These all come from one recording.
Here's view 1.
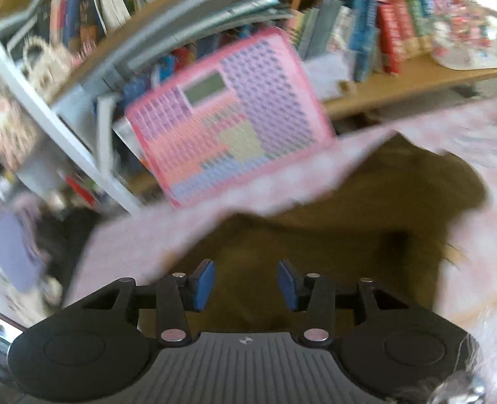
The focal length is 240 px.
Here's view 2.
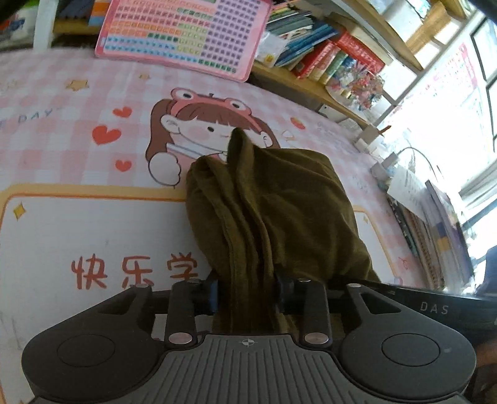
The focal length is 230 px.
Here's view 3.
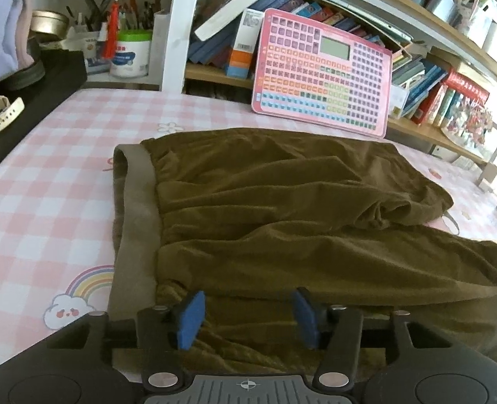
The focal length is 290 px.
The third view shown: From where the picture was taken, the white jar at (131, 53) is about 19.9 inches away.
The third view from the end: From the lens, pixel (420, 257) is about 6.6 inches away.
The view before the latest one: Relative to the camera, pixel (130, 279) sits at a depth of 5.8 inches.
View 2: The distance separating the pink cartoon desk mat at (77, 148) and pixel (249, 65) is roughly 15.0 inches.
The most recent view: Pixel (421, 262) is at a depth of 11.3 inches.
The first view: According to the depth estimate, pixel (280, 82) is 12.7 inches from the camera.
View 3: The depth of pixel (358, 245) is 10.6 inches.
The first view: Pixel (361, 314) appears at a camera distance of 2.6 inches.
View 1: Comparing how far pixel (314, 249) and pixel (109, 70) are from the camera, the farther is pixel (109, 70).
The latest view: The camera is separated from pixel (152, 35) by 19.9 inches.
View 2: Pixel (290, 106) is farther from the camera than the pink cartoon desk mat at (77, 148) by 12.1 inches.
